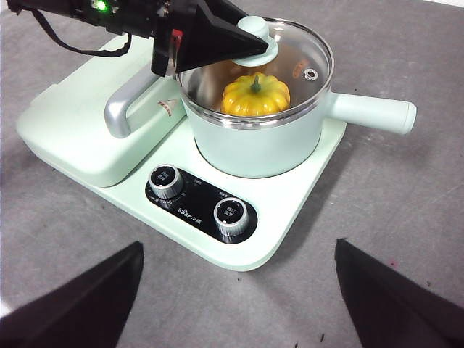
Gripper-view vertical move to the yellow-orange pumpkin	up
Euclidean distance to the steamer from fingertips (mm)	203
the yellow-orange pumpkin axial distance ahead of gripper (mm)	259
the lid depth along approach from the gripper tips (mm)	262
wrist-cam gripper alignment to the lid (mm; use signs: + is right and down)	(+62, -63)
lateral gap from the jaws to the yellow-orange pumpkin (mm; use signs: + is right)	+19
